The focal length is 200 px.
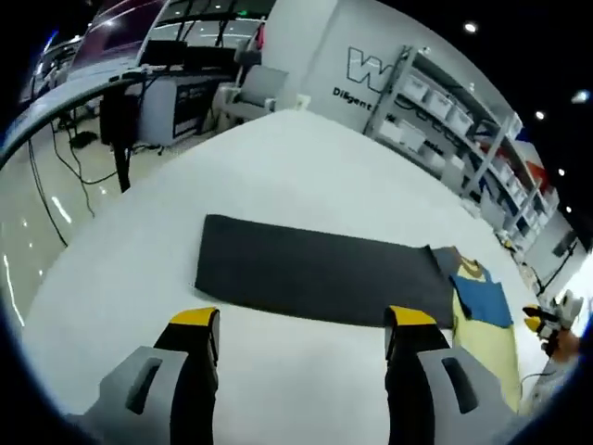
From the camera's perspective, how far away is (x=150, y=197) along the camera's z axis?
0.564ft

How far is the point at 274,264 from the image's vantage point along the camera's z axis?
0.170 m

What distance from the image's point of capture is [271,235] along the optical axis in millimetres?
194

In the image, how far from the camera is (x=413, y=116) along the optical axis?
204.5 centimetres

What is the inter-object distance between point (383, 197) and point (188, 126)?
6.789 feet

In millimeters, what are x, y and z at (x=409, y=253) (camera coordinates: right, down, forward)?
(162, 47, 259)

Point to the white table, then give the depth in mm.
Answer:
[306,162], 362 mm

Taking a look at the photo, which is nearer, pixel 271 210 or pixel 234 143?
pixel 271 210

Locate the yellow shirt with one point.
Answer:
(482,329)

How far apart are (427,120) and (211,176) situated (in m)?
2.900

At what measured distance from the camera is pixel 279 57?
5.621 ft

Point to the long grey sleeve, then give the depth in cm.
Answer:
[315,273], 17.9 cm

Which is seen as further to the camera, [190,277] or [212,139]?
[212,139]

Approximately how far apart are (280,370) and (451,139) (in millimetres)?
3236

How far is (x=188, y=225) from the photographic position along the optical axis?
0.168 metres

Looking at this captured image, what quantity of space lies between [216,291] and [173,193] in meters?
0.132

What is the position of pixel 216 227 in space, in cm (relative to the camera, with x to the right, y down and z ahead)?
(-7.9, 0.6, 17.4)

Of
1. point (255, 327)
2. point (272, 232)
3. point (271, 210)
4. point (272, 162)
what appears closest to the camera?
point (255, 327)

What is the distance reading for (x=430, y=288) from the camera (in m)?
0.215

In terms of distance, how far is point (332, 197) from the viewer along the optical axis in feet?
0.973
